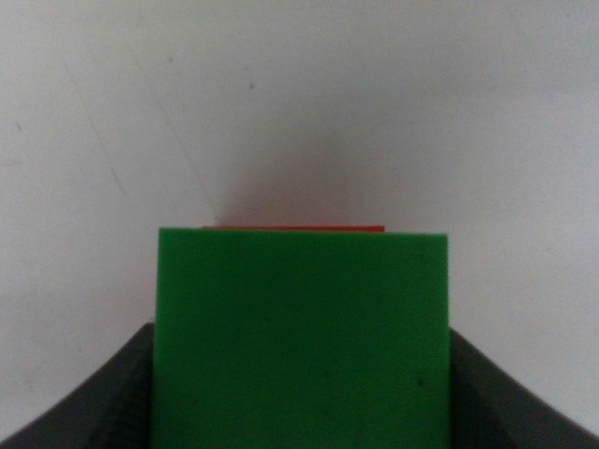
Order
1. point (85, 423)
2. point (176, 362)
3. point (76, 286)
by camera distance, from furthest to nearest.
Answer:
point (76, 286) > point (176, 362) > point (85, 423)

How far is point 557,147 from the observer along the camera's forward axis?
0.207 metres

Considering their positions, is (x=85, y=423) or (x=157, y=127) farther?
(x=157, y=127)

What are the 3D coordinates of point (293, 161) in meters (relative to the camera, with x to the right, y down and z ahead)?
(-0.002, -0.022, 0.198)

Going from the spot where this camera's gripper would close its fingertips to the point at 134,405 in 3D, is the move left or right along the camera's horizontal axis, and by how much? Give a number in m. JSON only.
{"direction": "left", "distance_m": 0.025}

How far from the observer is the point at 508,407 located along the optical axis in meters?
0.087

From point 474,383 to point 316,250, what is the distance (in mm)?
34

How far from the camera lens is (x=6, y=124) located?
188 mm

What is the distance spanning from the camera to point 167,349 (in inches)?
3.98

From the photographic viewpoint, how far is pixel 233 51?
0.196m

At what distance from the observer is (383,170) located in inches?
7.91

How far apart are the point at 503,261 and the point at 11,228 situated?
171mm

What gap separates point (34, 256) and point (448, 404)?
14.7 centimetres

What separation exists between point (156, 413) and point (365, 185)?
0.120 meters

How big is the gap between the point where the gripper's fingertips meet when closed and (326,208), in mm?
89

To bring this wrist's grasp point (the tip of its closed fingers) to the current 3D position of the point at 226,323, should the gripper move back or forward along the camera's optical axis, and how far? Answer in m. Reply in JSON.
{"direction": "back", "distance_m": 0.017}

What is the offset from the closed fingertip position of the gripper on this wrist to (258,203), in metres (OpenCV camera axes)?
(-0.013, -0.039, 0.077)

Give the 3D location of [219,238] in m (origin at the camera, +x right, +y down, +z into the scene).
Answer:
(-0.015, 0.003, 0.105)

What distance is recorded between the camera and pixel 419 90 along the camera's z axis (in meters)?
0.202

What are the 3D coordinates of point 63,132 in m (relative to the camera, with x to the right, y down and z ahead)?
(-0.081, -0.032, 0.190)

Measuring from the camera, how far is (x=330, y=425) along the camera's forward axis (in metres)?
0.100

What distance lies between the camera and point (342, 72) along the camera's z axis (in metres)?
0.200

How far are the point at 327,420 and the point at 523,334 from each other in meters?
0.128

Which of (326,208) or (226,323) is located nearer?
(226,323)

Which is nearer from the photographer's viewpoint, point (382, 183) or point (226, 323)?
point (226, 323)

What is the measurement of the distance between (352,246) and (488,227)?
114 mm

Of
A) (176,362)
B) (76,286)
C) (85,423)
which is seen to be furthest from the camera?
(76,286)
